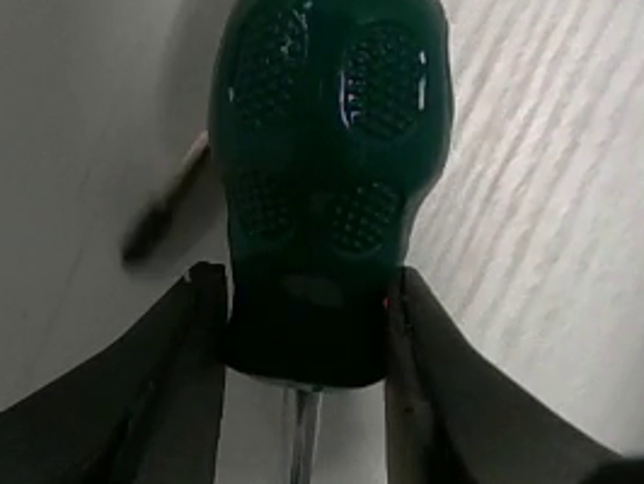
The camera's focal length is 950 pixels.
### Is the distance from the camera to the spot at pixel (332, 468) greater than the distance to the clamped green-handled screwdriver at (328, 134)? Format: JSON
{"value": true}

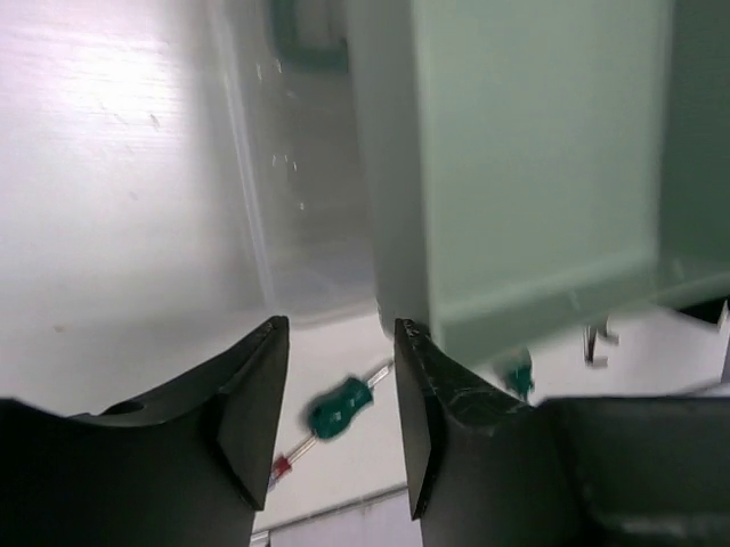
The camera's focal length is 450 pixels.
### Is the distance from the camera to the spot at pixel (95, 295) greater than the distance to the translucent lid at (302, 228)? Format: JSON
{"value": false}

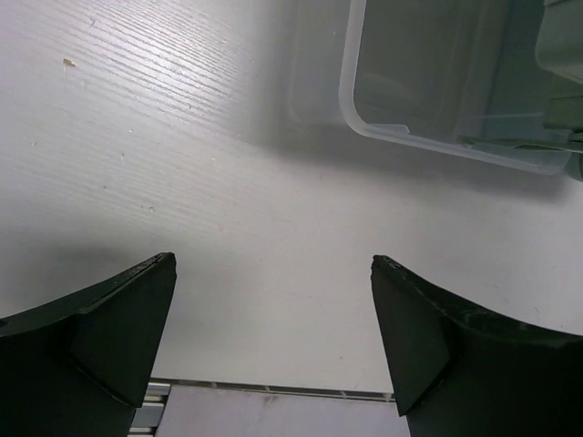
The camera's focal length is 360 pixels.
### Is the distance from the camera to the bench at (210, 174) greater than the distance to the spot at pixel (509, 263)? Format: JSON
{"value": false}

